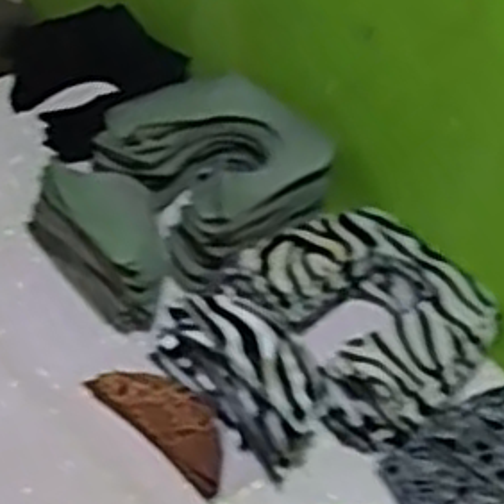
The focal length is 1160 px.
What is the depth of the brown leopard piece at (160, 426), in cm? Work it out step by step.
Opposite edges: (93, 378), (219, 493)
Real size ≈ 11.1 cm
Apparent size = √((219 − 93)² + (493 − 378)²) = 171 px
Distance = focal length × real size / apparent size = 1160 × 11.1 / 171 = 75.3 cm
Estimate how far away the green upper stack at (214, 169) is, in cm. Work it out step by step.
Opposite edges: (167, 257), (332, 144)
Real size ≈ 15.4 cm
Apparent size = √((332 − 167)² + (257 − 144)²) = 200 px
Distance = focal length × real size / apparent size = 1160 × 15.4 / 200 = 89.3 cm
